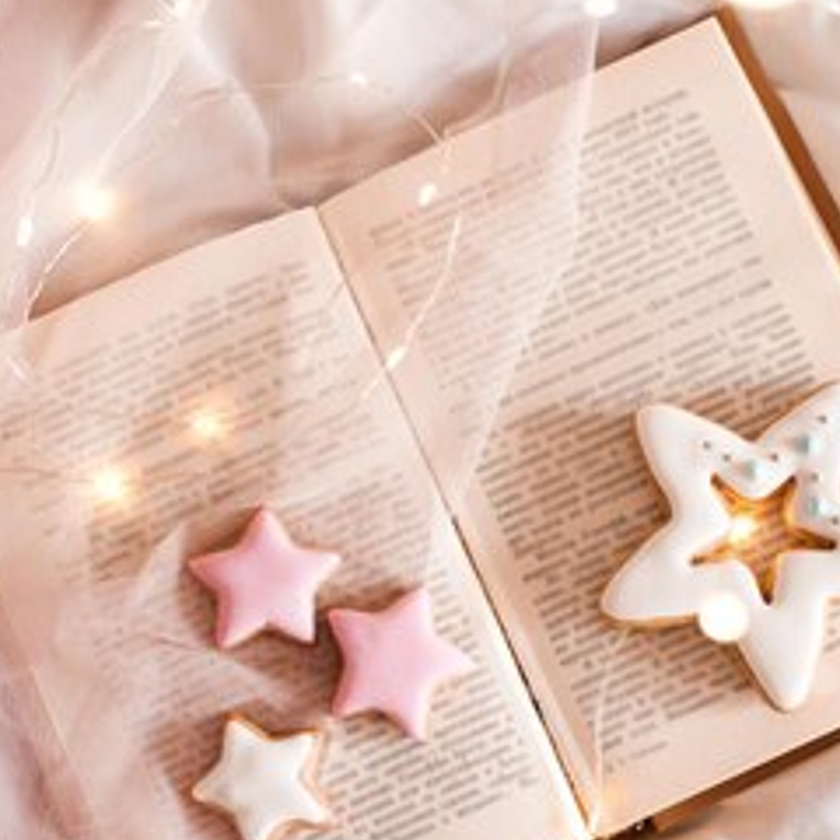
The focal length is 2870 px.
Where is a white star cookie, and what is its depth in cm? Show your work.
Pixel: (806, 547)
Opposite edges: (663, 404), (820, 656)
Size in pixels = sqrt((820 - 663)**2 + (656 - 404)**2) = 297 px
True size ~ 8.6 cm
Distance from the camera = focal length * true size / size in pixels = 2870 * 8.6 / 297 = 83.1 cm
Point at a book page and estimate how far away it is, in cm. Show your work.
Pixel: (617, 344)
Opposite edges: (526, 106), (785, 750)
Size in pixels = sqrt((785 - 526)**2 + (750 - 106)**2) = 694 px
True size ~ 20.6 cm
Distance from the camera = focal length * true size / size in pixels = 2870 * 20.6 / 694 = 85.2 cm
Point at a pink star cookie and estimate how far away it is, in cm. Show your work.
Pixel: (264, 582)
Opposite edges: (215, 628), (323, 551)
Size in pixels = sqrt((323 - 215)**2 + (628 - 551)**2) = 133 px
True size ~ 3.9 cm
Distance from the camera = focal length * true size / size in pixels = 2870 * 3.9 / 133 = 84.2 cm
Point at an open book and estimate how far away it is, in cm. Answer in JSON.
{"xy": [477, 502], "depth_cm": 84.8}
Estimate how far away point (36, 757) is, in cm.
82.6
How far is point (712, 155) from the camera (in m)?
0.859
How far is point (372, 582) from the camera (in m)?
0.843
